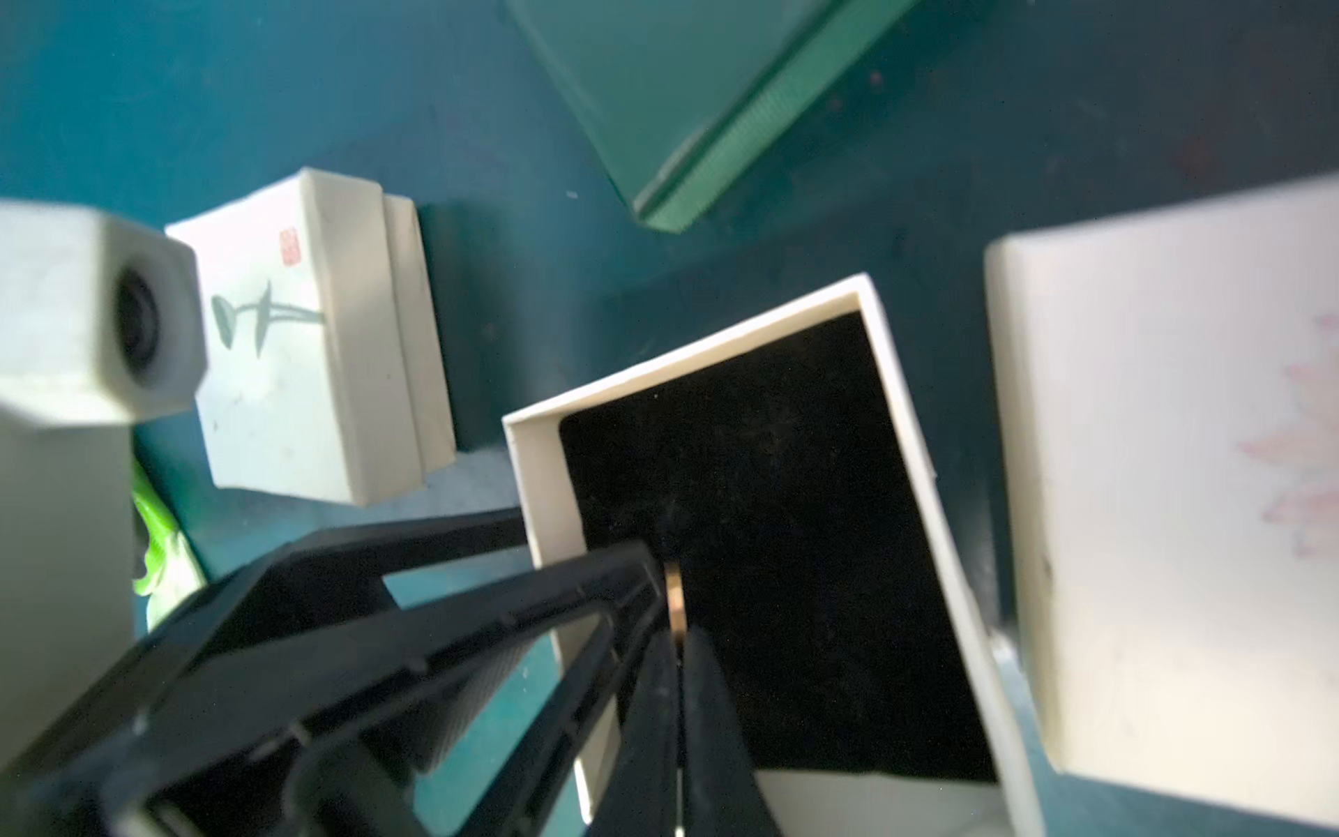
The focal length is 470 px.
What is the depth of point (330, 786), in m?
0.071
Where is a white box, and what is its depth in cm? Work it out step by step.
Location: (1164, 323)
Opposite edges: (1162, 210), (1162, 792)
Apparent size = 792 - 210 = 582 px
True size ≈ 8.6 cm
Depth = focal length × true size / apparent size = 470 × 8.6 / 582 = 6.9 cm
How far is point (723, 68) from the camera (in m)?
0.077
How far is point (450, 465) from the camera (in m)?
0.170
